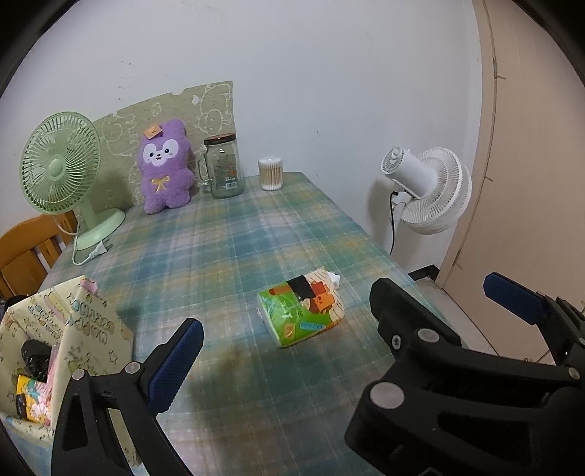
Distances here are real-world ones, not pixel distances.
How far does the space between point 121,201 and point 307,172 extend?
1.837 feet

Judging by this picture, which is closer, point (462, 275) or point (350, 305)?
point (350, 305)

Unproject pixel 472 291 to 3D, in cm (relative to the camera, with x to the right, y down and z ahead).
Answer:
(97.2, 19.4, 94.1)

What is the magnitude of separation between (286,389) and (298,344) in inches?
1.89

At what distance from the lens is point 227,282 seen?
27.2cm

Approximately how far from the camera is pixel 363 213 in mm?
791

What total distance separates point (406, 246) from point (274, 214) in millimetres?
851

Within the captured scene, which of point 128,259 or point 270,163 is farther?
point 270,163

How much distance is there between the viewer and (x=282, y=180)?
55.5 cm

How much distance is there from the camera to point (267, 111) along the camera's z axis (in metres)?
0.497

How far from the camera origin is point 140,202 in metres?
0.518

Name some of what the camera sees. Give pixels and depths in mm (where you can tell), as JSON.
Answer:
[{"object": "purple plush bunny", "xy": [165, 166], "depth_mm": 412}, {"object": "wooden chair", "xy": [26, 252]}, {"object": "white floor fan", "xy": [428, 190], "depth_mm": 546}, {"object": "patterned fabric bag", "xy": [55, 341]}, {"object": "glass jar mug", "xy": [222, 166]}, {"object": "green desk fan", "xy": [60, 164]}]

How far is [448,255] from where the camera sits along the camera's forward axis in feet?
3.512

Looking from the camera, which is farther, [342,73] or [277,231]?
[342,73]

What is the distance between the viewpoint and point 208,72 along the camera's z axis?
1.260 feet

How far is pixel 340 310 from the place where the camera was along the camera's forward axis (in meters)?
0.208

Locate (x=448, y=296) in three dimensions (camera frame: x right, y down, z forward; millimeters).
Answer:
(929, 245, 1114)

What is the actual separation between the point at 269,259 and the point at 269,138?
0.399 m
